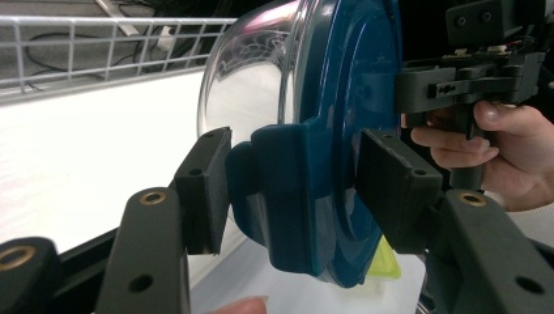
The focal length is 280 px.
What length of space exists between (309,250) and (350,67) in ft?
0.220

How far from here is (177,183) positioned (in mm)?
80

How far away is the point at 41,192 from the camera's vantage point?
1.027 feet

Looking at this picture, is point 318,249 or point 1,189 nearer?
point 318,249

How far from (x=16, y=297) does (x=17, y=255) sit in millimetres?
14

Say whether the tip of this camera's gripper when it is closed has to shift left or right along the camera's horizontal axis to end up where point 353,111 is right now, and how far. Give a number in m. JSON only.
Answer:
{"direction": "right", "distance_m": 0.027}

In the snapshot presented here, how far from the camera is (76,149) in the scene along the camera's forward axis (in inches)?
14.28

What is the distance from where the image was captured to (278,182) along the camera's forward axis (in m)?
0.096

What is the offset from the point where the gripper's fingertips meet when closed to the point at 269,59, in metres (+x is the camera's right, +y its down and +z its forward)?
(-0.008, -0.038, 0.016)

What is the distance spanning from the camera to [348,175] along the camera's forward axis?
115mm

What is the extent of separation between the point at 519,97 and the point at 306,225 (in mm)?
189

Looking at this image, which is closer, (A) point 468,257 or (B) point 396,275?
(A) point 468,257

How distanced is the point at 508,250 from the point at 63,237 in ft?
1.214

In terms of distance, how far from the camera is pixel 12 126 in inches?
13.48

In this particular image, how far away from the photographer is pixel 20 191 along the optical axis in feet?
0.999

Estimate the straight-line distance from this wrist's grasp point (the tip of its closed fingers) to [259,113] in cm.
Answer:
2.6

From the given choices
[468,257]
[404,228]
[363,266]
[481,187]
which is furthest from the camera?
[481,187]

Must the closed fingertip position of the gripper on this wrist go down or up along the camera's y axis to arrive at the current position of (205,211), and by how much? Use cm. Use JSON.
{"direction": "down", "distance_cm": 2.0}

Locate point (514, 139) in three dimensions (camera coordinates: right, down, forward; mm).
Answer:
(197, -15, 234)

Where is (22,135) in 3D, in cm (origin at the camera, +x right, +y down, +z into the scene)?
(-30.9, -2.7, 34.2)

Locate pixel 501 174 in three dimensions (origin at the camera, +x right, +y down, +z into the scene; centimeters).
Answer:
(20.9, 1.6, 26.3)

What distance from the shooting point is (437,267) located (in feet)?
0.247

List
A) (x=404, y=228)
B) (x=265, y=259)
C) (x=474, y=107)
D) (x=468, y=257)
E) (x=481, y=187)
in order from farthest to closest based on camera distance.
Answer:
(x=265, y=259)
(x=481, y=187)
(x=474, y=107)
(x=404, y=228)
(x=468, y=257)

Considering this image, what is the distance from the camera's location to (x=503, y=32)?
20.1 cm

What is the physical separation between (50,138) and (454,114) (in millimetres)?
451

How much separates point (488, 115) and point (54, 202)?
421 millimetres
